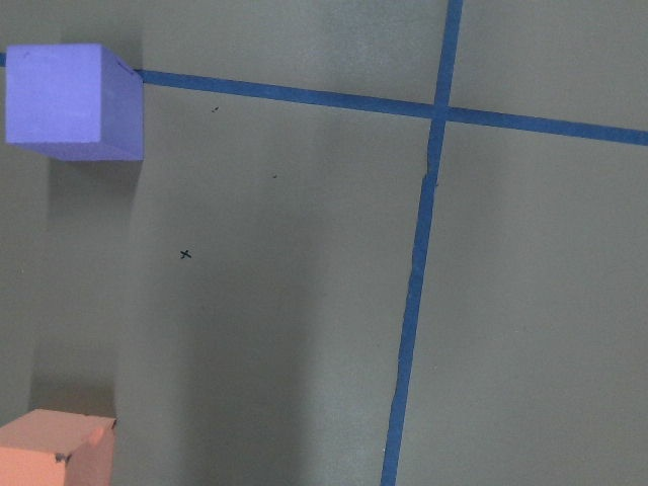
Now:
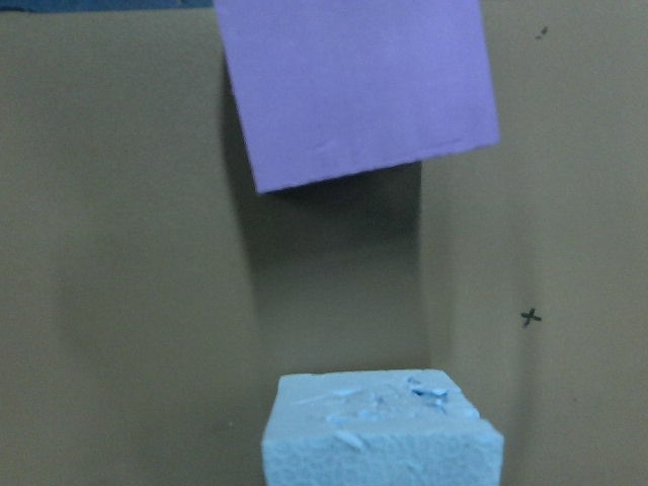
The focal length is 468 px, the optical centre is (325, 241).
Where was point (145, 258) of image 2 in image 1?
[4, 178]
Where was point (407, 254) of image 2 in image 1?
[126, 205]
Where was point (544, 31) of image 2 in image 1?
[216, 109]
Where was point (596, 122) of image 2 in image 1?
[238, 158]
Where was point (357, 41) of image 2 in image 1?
[53, 93]
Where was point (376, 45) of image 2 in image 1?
[59, 95]
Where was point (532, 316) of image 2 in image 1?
[186, 254]
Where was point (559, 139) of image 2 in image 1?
[216, 163]
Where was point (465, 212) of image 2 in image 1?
[159, 190]
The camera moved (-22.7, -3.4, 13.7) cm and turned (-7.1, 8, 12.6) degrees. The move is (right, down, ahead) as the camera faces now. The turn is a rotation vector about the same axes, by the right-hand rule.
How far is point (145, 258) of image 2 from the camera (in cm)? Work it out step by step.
Match in image 1: (4, 178)
Lens distortion: small
Corrected for the turn = (4, 178) rotated by (7.1, -8, -12.6) degrees = (-123, 197)
Parallax in x = -123 - 145 = -268 px
Pixels from centre = -123 - 325 = -448 px
Depth = (focal length * move right - pixels from centre * move ahead) / parallax = (468 * (-22.7) - (-448) * 13.7) / (-268) = (-10623.6 - (-6137.6)) / (-268) = -4486 / (-268) = 16.7 cm
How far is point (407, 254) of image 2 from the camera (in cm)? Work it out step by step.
Match in image 1: (126, 205)
Lens distortion: small
Corrected for the turn = (126, 205) rotated by (7.1, -8, -12.6) degrees = (31, 197)
Parallax in x = 31 - 407 = -376 px
Pixels from centre = 31 - 325 = -294 px
Depth = (focal length * move right - pixels from centre * move ahead) / parallax = (468 * (-22.7) - (-294) * 13.7) / (-376) = (-10623.6 - (-4027.8)) / (-376) = -6595.8 / (-376) = 17.5 cm
